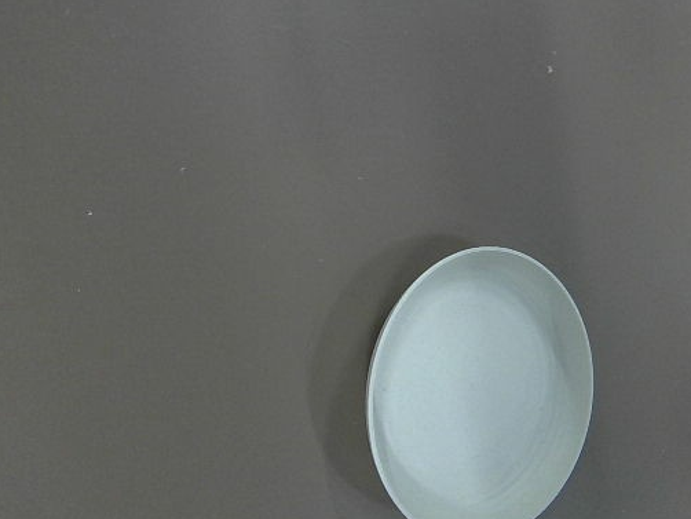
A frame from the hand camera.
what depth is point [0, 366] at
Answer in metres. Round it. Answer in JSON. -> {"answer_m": 0.32}
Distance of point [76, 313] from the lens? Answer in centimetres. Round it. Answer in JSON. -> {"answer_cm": 34}
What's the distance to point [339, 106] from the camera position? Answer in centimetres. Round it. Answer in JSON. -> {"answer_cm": 42}
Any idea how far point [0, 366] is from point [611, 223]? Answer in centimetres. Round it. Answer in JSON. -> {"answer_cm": 45}
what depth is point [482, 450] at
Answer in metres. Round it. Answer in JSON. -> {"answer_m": 0.45}
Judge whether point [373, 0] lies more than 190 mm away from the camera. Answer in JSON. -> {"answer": true}
